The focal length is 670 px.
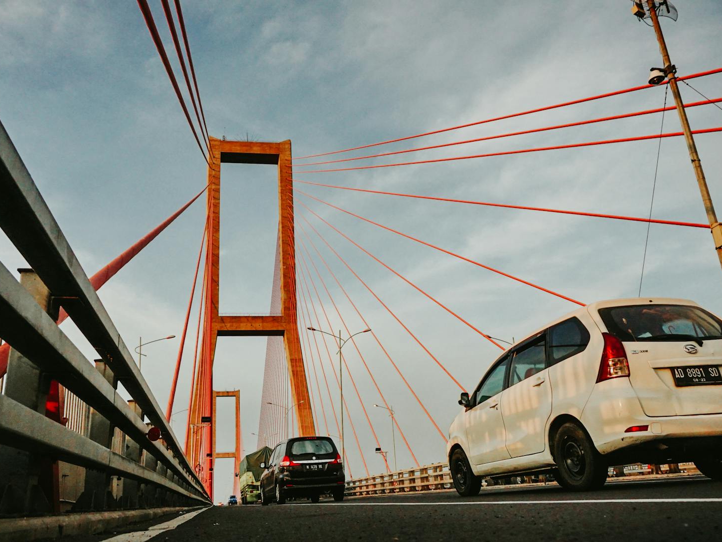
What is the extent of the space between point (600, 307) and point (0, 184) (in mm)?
5441

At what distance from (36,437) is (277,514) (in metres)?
3.67

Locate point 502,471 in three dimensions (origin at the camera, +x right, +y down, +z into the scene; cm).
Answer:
(151, 216, 732)

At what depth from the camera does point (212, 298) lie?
27930 millimetres

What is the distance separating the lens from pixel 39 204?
219 cm

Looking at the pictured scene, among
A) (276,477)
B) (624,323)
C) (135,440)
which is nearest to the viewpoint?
(135,440)

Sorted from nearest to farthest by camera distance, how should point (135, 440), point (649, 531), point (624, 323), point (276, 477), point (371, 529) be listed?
point (649, 531) → point (371, 529) → point (135, 440) → point (624, 323) → point (276, 477)

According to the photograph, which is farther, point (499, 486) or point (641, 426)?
point (499, 486)

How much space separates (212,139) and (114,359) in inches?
1023

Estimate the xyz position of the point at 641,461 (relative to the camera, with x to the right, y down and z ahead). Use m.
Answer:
(2.35, 1.60, 5.77)

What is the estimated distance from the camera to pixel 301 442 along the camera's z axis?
1481 centimetres

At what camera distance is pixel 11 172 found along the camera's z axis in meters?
1.92

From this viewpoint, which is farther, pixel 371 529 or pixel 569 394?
pixel 569 394

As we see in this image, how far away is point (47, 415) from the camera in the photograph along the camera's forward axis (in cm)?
284

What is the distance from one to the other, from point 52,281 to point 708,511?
312cm

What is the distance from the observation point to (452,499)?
25.0 ft

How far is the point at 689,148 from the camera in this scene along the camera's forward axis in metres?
14.6

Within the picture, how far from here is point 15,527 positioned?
2.15 m

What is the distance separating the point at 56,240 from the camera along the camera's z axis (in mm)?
2375

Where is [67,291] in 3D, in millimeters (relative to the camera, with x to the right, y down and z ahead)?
(-1233, 88, 2741)

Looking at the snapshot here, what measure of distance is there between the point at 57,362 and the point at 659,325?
5.18m

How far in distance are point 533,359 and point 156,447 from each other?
3.86 meters

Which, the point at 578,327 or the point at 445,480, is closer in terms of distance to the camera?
the point at 578,327
